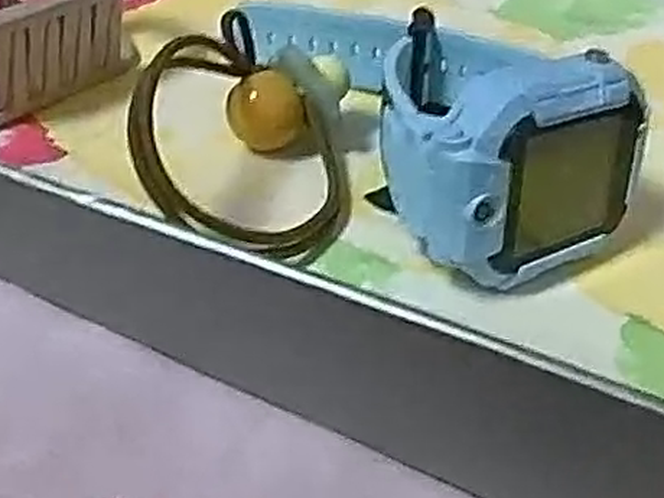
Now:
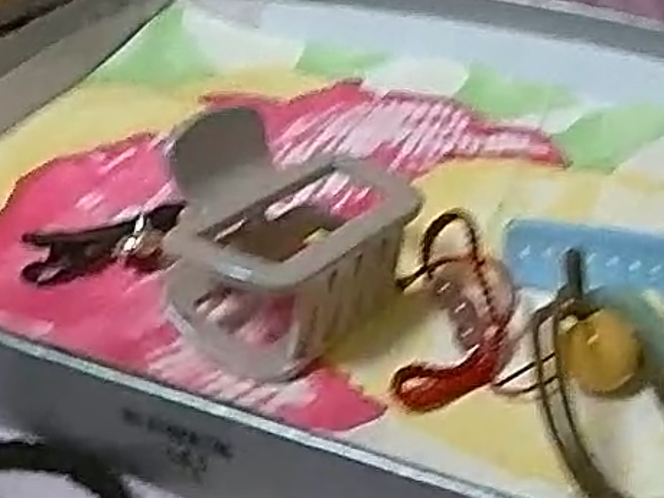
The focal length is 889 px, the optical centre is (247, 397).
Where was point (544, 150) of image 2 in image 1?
out of view
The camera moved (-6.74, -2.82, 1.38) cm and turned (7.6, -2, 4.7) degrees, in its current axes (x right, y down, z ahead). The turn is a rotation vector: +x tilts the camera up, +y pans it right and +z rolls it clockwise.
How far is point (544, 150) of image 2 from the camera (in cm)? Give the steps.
In image 1: out of view, so can't triangulate
Depth ≈ 27.5 cm
